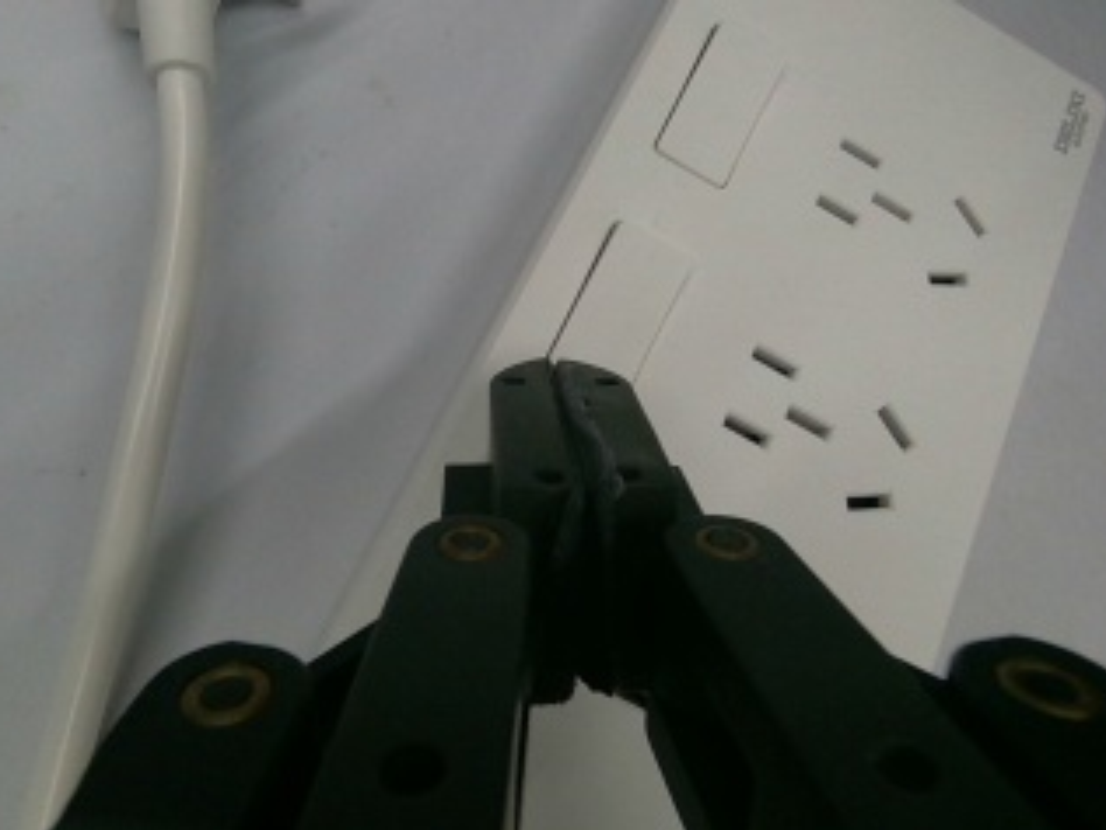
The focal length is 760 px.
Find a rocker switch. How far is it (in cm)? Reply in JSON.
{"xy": [617, 295], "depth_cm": 12.0}
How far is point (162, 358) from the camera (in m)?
0.109
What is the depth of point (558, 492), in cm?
7.8
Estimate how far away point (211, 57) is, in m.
0.120
